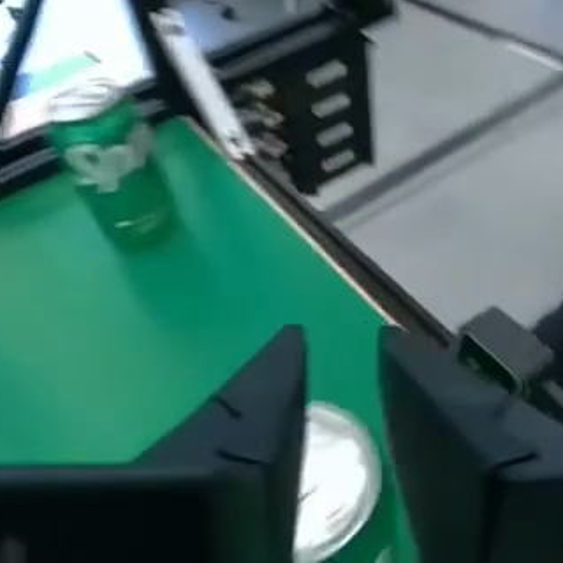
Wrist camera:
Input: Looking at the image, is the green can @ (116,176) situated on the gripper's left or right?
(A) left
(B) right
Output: A
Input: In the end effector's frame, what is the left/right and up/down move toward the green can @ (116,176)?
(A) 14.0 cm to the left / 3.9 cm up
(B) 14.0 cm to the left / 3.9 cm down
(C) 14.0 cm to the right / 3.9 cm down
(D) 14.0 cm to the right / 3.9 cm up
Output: B
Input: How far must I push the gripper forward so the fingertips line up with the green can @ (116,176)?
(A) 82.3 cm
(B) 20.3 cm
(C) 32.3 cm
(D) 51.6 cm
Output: C
